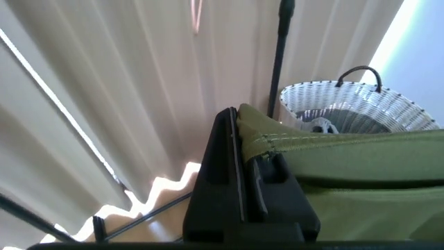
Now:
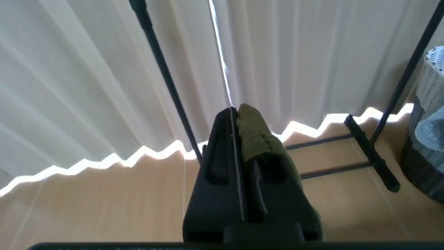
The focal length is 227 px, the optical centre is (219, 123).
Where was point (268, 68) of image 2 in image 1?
[142, 128]
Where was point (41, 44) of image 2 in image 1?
out of view
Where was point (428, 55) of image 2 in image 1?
[282, 96]
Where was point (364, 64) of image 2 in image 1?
[237, 104]
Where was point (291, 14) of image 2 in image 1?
[149, 75]
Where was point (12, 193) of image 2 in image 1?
out of view
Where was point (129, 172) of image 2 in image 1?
out of view
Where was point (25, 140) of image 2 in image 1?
out of view
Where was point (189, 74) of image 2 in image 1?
[43, 152]
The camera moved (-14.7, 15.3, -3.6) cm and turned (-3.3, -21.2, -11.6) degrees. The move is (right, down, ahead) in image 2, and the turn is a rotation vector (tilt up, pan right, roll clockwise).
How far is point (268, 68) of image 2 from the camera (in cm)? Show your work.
In image 1: (142, 128)
Lens distortion: small
With the camera's turn undone = (142, 128) rotated by (3.3, 21.2, 11.6) degrees = (230, 108)
Shift in y = 108 - 68 = 40 px
Pixels from centre = 108 - 123 = -15 px
Depth = (focal length × move down - pixels from centre × move ahead) / shift = (227 × 15.3 - (-15) × (-3.6)) / 40 = (3473.1 - 54) / 40 = 3419.1 / 40 = 85.5 cm
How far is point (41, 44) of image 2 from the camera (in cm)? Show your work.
In image 1: out of view, so can't triangulate
Estimated depth ≈ 72.8 cm
